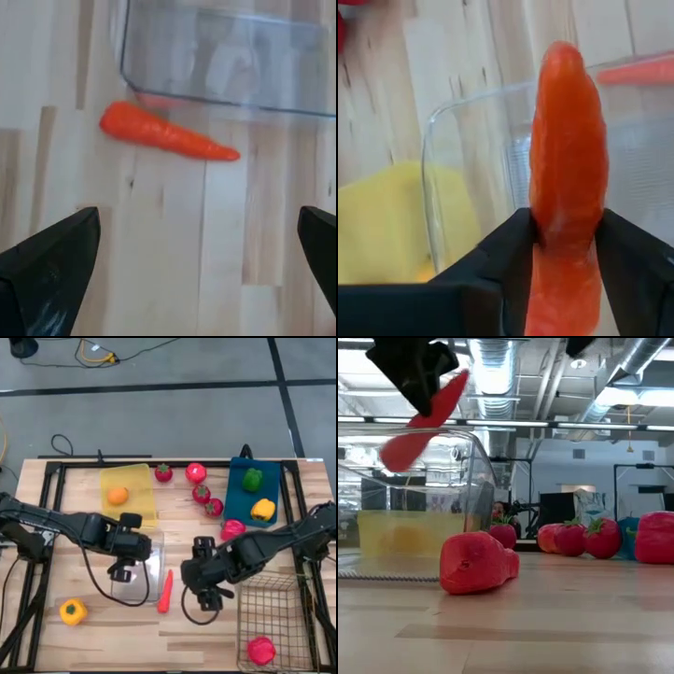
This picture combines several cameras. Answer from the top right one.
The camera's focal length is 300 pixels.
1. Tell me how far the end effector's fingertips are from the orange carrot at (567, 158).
32 millimetres.
